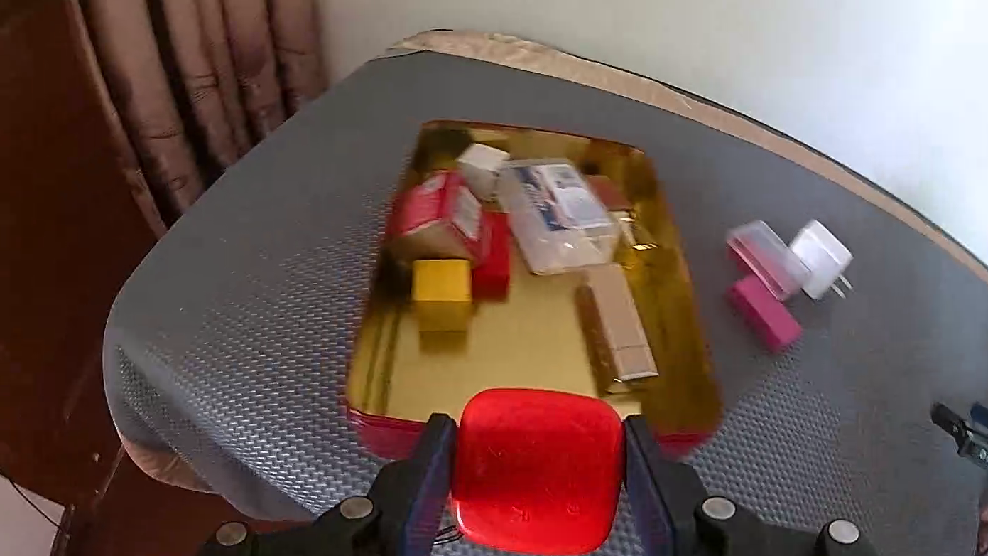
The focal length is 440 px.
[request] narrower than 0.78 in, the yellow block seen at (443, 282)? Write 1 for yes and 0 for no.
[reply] 0
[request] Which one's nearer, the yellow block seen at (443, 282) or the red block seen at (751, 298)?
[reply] The yellow block sits closer.
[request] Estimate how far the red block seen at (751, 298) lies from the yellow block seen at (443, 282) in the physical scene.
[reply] 22 cm
